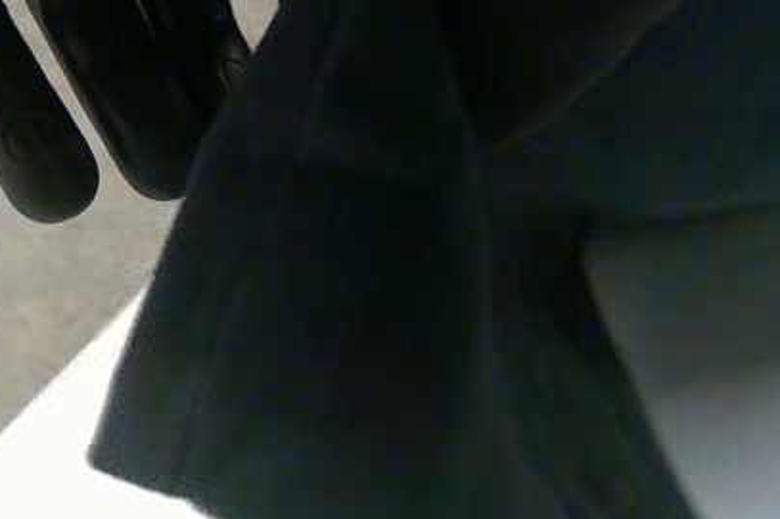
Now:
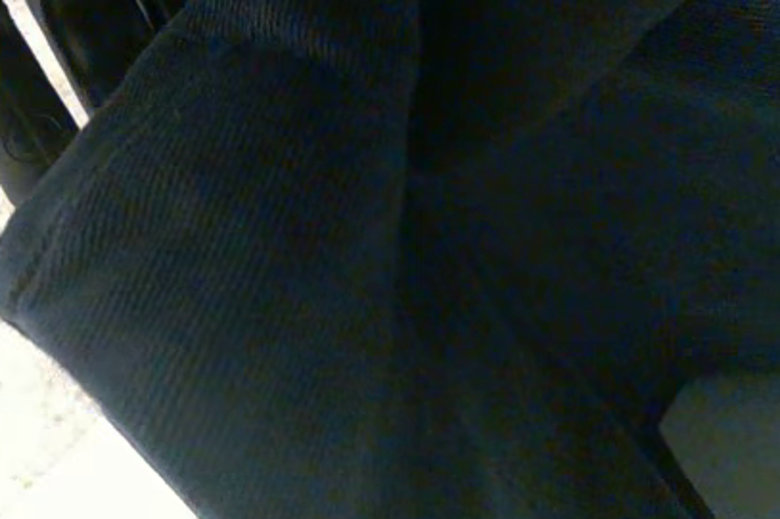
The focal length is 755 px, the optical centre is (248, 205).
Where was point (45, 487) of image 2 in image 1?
[60, 382]
